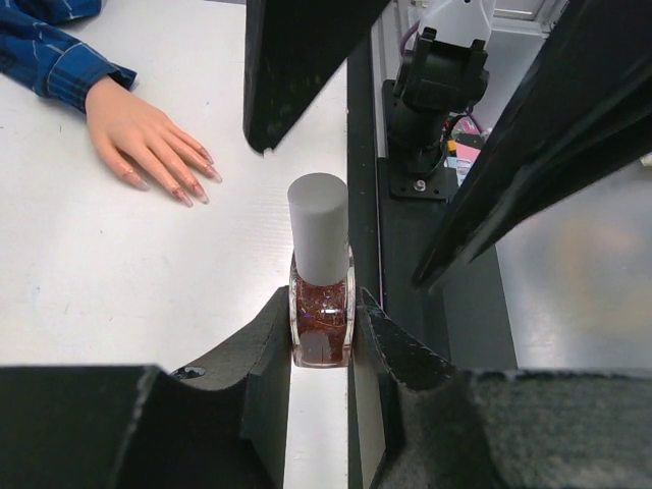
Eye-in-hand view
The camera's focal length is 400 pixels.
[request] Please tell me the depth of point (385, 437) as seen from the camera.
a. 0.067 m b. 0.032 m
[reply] a. 0.067 m
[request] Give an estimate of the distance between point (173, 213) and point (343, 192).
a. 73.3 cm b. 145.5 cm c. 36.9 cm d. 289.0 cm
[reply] c. 36.9 cm
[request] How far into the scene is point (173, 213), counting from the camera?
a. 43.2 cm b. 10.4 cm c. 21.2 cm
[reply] a. 43.2 cm
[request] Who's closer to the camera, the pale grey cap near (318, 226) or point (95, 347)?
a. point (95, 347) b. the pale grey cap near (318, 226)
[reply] b. the pale grey cap near (318, 226)
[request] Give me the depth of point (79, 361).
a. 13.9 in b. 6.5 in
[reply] a. 13.9 in
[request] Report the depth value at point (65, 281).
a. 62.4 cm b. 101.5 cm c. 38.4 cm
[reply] c. 38.4 cm
